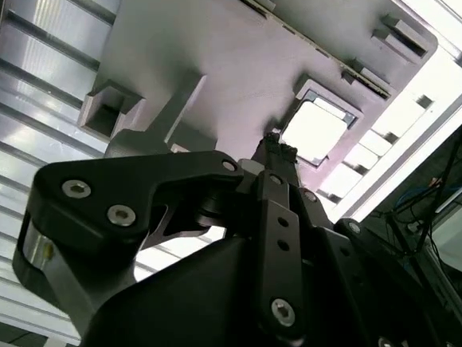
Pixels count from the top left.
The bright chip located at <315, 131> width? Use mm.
Approximately 42mm
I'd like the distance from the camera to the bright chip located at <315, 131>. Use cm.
Approximately 26.0cm
